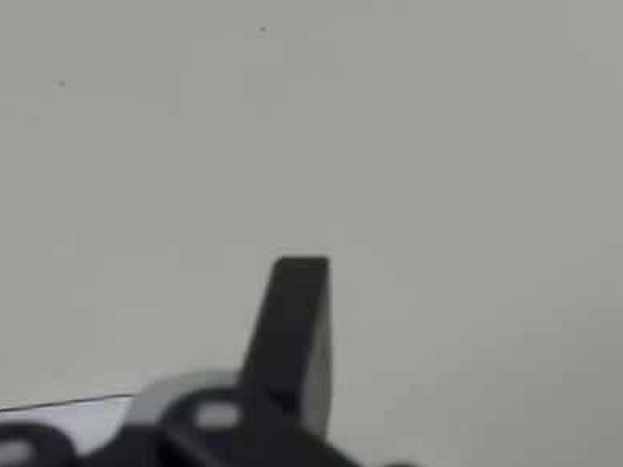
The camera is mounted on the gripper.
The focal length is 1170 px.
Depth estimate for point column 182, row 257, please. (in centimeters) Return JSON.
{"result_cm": 48.7}
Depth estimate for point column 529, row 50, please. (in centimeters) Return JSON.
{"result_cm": 42.5}
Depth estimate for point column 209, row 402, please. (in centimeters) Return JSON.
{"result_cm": 11.8}
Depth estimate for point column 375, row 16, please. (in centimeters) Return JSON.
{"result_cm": 42.3}
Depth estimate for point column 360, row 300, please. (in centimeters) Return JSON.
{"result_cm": 49.1}
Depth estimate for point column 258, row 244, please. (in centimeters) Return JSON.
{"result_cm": 48.0}
